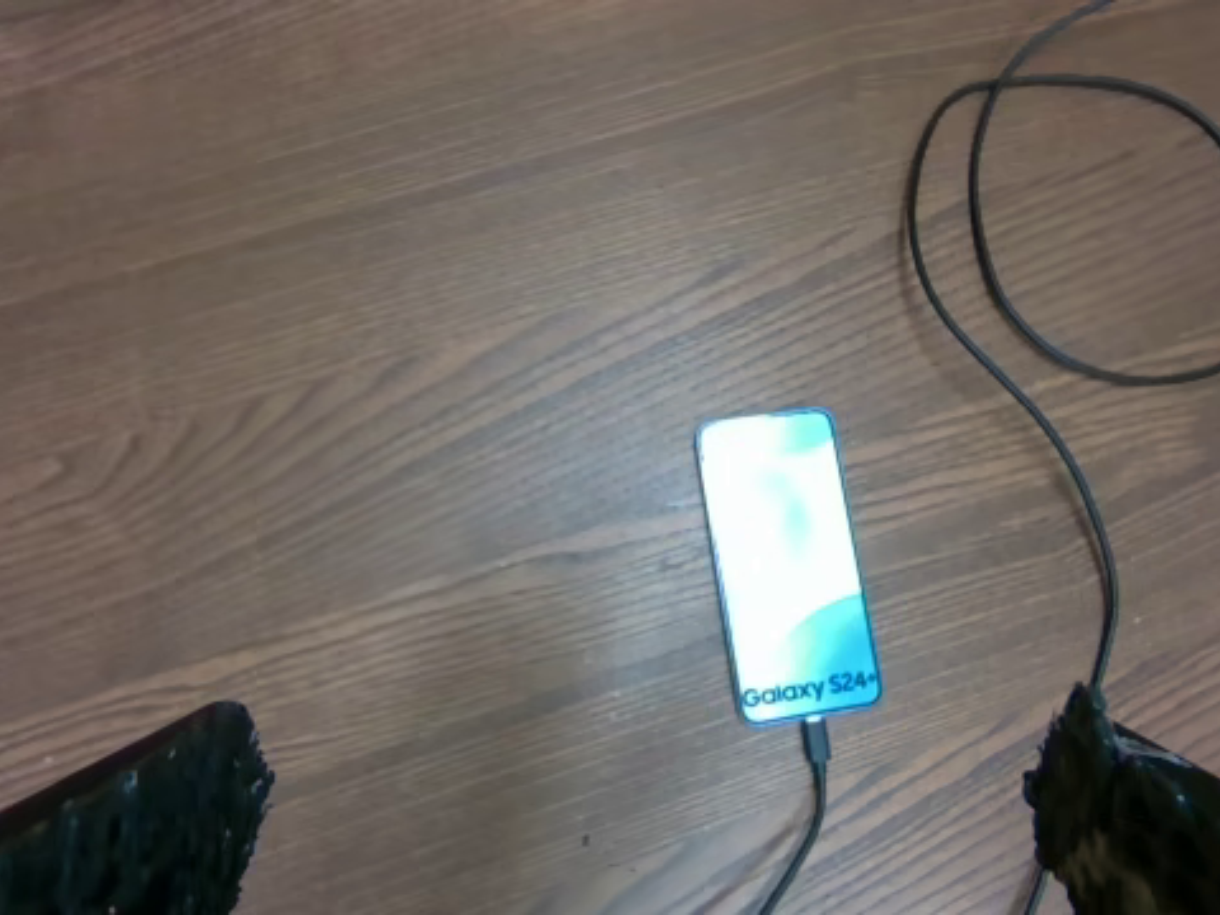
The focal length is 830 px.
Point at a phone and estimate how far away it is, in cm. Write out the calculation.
Position in the image: (801, 646)
Edges: (762, 415), (812, 716)
Size in pixels = sqrt((812 - 762)**2 + (716 - 415)**2) = 305 px
Physical size ~ 15.9 cm
Depth = focal length * physical size / size in pixels = 830 * 15.9 / 305 = 43.3 cm
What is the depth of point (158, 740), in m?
0.08
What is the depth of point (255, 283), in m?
0.45
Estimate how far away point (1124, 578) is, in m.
0.46
